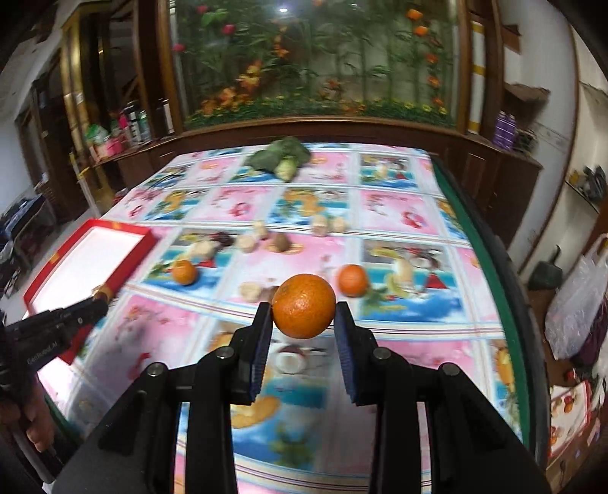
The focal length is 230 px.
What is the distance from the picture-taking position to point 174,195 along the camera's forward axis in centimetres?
47.3

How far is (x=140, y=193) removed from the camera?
1.647 feet

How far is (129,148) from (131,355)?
1835mm

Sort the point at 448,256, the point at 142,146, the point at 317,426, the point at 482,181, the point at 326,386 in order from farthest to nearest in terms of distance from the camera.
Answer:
the point at 142,146 → the point at 482,181 → the point at 448,256 → the point at 326,386 → the point at 317,426

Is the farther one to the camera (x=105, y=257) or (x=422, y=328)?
(x=105, y=257)

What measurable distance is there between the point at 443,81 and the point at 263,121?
1086mm

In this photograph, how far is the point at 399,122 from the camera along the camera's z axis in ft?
3.393

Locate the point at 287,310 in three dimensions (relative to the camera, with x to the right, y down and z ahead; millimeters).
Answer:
(-6, 28, 107)

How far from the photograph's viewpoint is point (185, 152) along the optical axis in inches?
53.69

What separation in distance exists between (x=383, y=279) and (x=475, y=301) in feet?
0.398

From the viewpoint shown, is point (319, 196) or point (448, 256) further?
point (319, 196)

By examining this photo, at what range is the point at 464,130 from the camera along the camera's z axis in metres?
0.957

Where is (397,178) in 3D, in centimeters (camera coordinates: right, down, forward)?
(20.6, -15.4, 45.4)

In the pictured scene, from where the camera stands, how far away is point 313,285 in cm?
11.1

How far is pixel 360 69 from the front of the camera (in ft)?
3.203

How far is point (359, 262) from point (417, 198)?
0.707 ft

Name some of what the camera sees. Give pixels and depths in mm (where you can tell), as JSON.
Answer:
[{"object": "green leafy vegetable", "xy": [283, 157], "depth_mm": 452}, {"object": "plastic bag", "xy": [577, 300]}]

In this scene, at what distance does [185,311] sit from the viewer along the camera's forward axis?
23.7 cm
